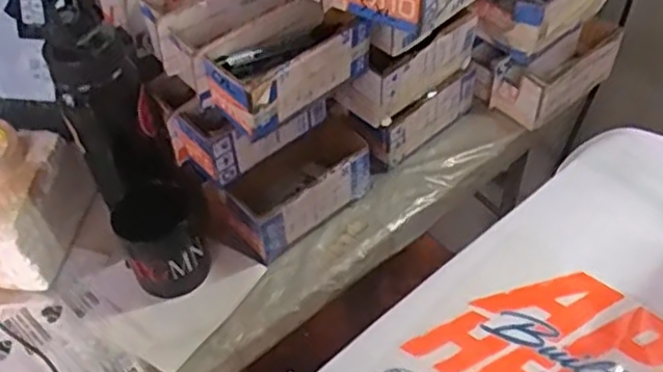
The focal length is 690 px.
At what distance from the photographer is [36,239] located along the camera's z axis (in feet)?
2.37

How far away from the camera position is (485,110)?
2.905ft

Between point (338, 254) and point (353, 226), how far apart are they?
44 mm

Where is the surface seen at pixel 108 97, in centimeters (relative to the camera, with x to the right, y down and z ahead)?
(-22.0, -8.8, 68.7)

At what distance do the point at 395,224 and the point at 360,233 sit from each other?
1.64 inches

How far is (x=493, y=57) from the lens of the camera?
84.8 centimetres

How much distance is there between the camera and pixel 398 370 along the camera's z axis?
525 millimetres

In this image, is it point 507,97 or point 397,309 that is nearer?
point 397,309

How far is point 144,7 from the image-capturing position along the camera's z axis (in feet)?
2.19

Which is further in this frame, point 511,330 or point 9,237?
point 9,237

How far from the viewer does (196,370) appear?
2.208 ft

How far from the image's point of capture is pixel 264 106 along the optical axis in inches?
24.63

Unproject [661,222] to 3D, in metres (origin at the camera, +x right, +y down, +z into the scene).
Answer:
(0.286, 0.032, 0.602)

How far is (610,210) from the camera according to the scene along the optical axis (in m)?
0.61

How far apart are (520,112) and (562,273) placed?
0.32 metres

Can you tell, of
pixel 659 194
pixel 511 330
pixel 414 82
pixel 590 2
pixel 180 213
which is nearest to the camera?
pixel 511 330

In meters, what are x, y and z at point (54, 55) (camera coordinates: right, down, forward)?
(-0.246, -0.116, 0.617)

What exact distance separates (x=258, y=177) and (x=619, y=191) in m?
0.38

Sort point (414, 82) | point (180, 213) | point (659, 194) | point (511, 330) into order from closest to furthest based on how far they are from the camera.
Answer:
point (511, 330), point (659, 194), point (180, 213), point (414, 82)

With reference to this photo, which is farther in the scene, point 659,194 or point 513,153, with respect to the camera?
point 513,153

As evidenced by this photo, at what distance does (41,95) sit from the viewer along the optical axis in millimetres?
769

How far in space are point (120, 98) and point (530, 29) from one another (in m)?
0.46

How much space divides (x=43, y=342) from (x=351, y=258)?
328 millimetres
